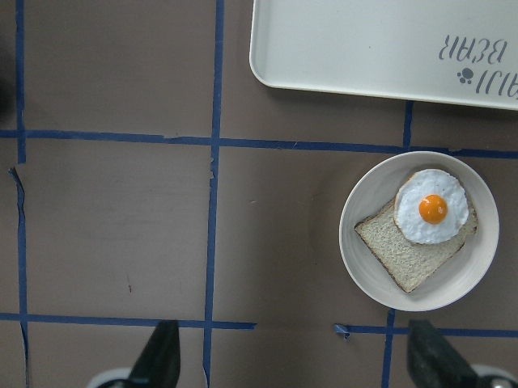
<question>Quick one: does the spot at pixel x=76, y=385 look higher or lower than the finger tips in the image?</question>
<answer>Lower</answer>
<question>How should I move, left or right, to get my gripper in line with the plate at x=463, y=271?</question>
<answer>Right</answer>
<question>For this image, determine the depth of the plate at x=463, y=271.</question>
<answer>47.9 centimeters</answer>
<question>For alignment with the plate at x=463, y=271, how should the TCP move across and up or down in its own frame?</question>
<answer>Right 24.6 centimeters / down 7.3 centimeters</answer>
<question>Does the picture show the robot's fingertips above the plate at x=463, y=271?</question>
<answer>No</answer>
